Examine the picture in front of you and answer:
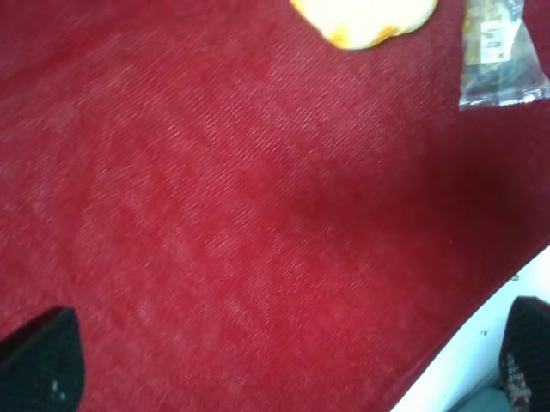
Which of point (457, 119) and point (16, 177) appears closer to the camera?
point (16, 177)

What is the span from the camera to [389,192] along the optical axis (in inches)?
13.91

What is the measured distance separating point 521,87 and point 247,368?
0.830 feet

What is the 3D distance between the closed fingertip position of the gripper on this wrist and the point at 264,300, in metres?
0.22

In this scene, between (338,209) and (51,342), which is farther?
(338,209)

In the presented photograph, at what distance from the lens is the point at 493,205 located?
1.212 feet

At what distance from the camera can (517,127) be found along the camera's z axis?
0.37 meters

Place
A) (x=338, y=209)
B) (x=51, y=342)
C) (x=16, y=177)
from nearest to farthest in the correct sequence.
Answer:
(x=51, y=342) → (x=16, y=177) → (x=338, y=209)

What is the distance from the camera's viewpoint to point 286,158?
13.26 inches

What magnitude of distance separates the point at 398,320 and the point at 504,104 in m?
0.16

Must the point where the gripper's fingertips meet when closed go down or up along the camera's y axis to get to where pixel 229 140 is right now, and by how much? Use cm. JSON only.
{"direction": "up", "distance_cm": 7.3}

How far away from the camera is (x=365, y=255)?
351 mm

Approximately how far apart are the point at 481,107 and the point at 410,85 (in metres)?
0.05

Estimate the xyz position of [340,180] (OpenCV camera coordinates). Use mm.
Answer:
(41, -18, 345)

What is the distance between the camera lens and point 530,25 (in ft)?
1.21

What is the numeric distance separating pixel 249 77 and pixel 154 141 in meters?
0.07

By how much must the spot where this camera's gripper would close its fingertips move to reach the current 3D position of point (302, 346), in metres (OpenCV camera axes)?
(0.011, 0.061, 0.221)

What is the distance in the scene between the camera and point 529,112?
37.1 centimetres

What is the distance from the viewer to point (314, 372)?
348 mm

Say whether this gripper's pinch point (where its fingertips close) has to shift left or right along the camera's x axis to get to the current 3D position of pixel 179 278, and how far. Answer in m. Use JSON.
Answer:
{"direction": "left", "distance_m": 0.066}

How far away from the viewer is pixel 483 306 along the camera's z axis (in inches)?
14.63

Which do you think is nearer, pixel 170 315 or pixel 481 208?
pixel 170 315

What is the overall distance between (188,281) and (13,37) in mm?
174

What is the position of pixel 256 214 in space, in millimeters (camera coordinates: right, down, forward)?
(-15, 4, 335)

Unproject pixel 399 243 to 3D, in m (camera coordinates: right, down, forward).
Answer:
(0.082, 0.024, 0.356)

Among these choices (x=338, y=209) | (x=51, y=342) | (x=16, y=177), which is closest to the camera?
(x=51, y=342)

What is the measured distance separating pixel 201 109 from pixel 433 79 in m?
0.16
